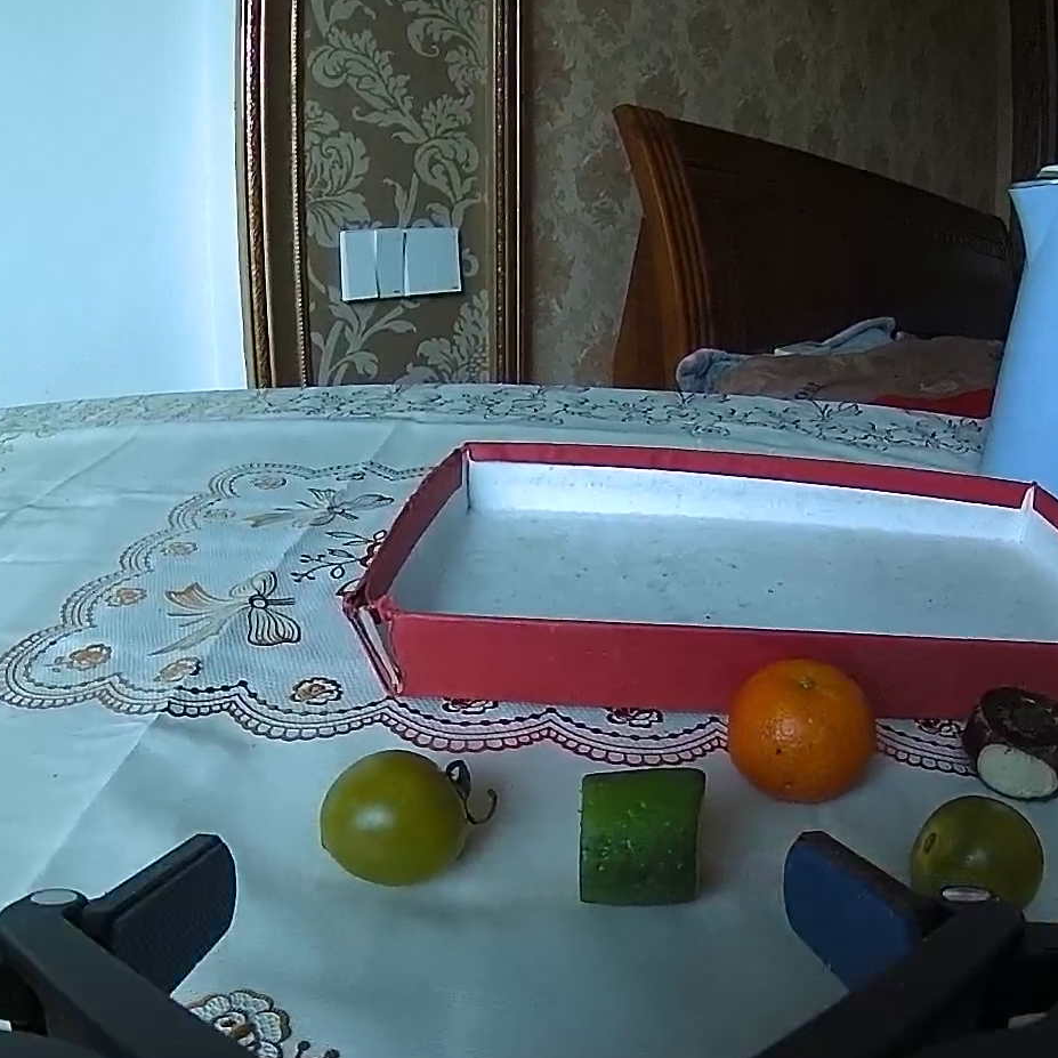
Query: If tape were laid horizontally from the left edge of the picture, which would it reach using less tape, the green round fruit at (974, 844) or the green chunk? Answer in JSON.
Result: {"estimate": "the green chunk"}
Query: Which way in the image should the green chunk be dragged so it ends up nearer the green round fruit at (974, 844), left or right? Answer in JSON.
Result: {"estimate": "right"}
